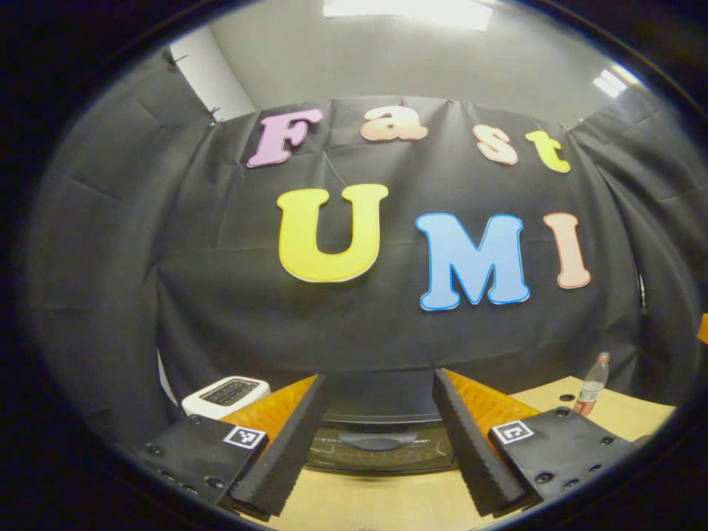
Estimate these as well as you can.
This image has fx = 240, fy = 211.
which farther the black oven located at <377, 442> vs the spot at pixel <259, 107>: spot at pixel <259, 107>
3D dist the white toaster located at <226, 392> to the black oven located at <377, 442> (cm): 35
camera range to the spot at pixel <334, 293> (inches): 25
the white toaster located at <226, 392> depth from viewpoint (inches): 15
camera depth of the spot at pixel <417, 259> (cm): 65
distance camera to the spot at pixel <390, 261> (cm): 65
